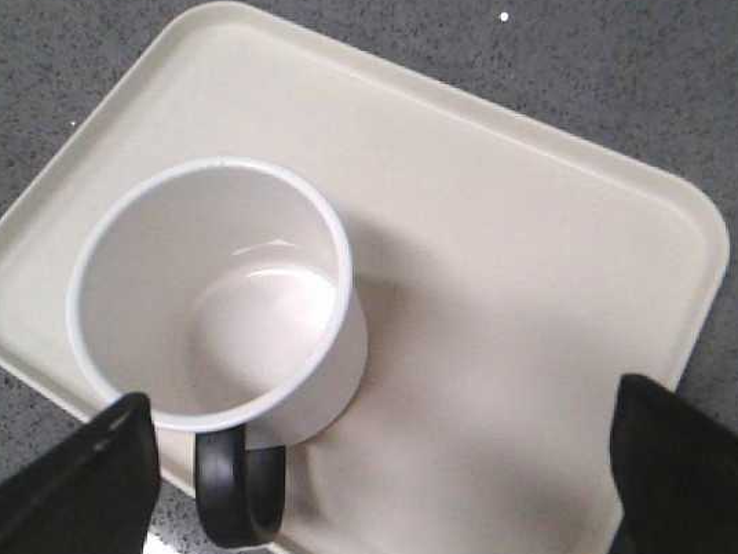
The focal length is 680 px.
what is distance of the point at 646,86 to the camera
Approximately 33.6 cm

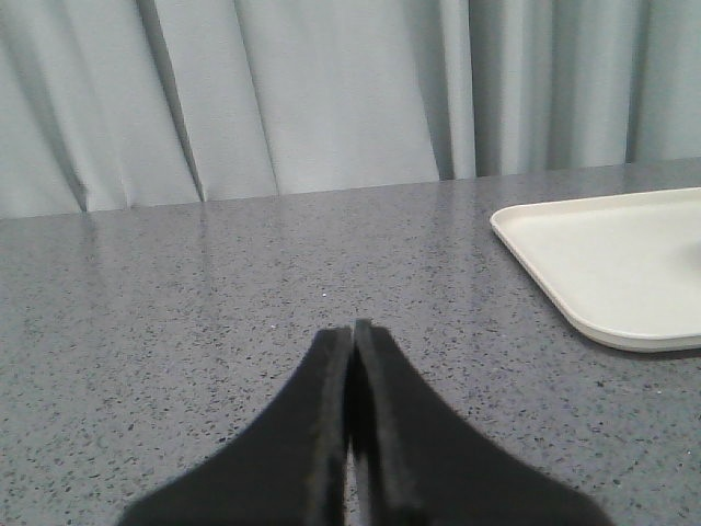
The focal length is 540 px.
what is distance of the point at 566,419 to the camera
Approximately 23.3 cm

